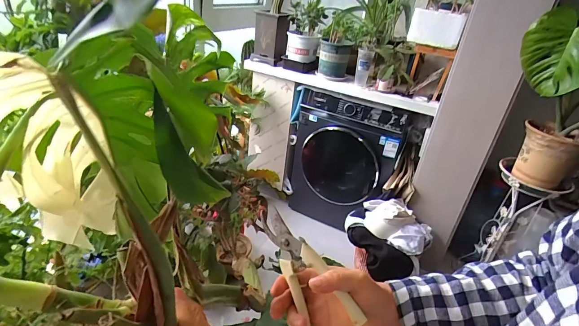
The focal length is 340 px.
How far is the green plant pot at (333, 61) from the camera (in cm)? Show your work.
Endpoints: (335, 43), (335, 78)
Actual size ≈ 18.3 cm
Size in pixels = 78 - 43 = 35 px
Distance = focal length · actual size / size in pixels = 340 · 18.3 / 35 = 177.8 cm
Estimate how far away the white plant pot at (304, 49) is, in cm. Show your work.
Endpoints: (286, 45), (317, 50)
Actual size ≈ 16.9 cm
Size in pixels = √((317 - 286)² + (50 - 45)²) = 31 px
Distance = focal length · actual size / size in pixels = 340 · 16.9 / 31 = 185.4 cm
